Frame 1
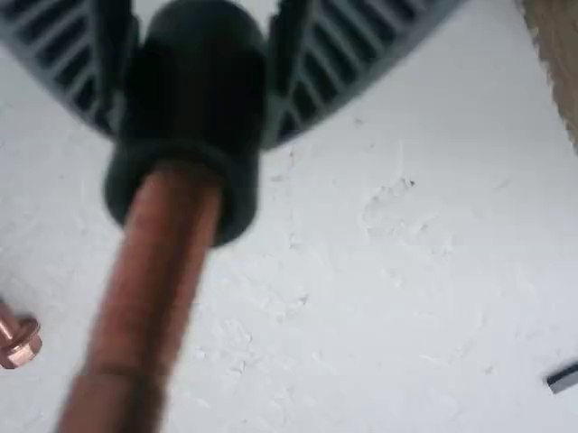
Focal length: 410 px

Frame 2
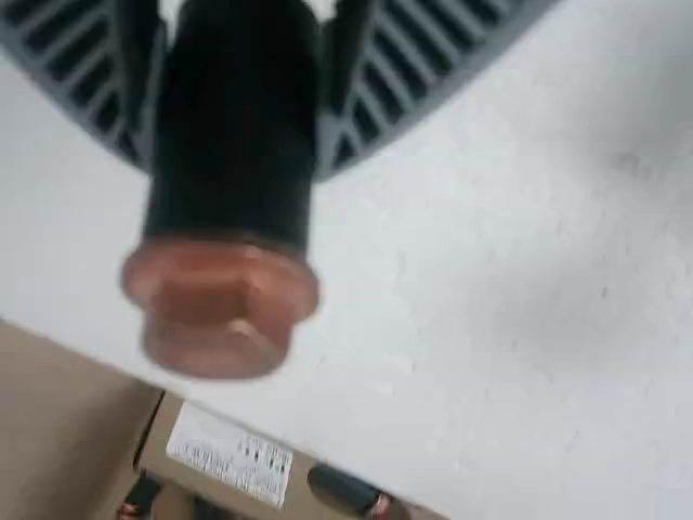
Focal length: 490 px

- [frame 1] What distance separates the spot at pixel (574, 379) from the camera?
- 21.2 cm
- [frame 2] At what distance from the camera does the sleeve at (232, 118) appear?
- 10.6 cm
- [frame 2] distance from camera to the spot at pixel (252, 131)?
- 10.6 cm
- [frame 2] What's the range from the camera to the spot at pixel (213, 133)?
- 10.5 cm
